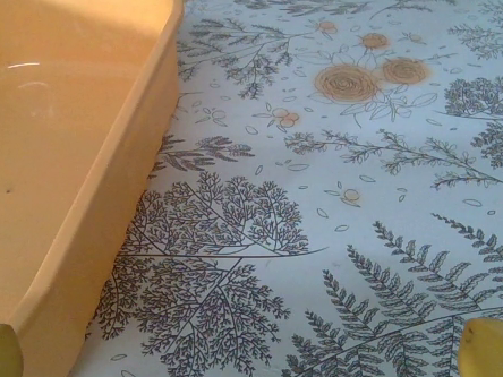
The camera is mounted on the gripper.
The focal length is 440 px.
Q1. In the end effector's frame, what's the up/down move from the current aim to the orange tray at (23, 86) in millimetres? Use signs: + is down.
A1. -4

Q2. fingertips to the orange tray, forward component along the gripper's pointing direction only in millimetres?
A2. 215

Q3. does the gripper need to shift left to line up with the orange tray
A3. Yes

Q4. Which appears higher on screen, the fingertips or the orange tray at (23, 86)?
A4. The orange tray at (23, 86)

